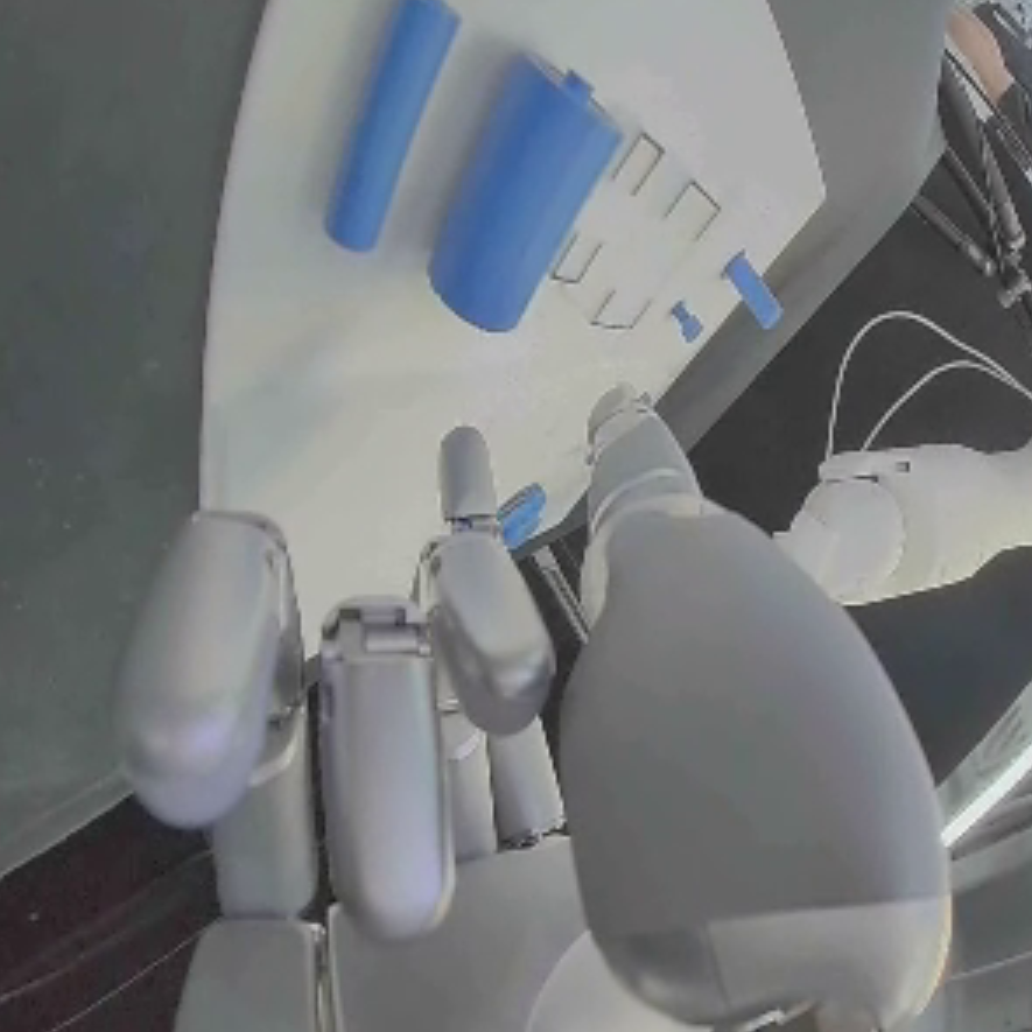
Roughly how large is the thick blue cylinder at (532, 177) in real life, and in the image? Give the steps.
Real size ≈ 6.0 cm
Opposite edges: (472, 320), (576, 75)
Apparent size = √((576 − 472)² + (320 − 75)²) = 266 px
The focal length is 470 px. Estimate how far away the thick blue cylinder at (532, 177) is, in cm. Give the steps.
Distance = focal length × real size / apparent size = 470 × 6.0 / 266 = 10.6 cm
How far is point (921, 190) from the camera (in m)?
0.52
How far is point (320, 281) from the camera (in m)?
0.11
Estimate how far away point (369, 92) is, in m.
0.08
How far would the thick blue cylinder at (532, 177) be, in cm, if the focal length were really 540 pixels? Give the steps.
Distance = focal length × real size / apparent size = 540 × 6.0 / 266 = 12.2 cm
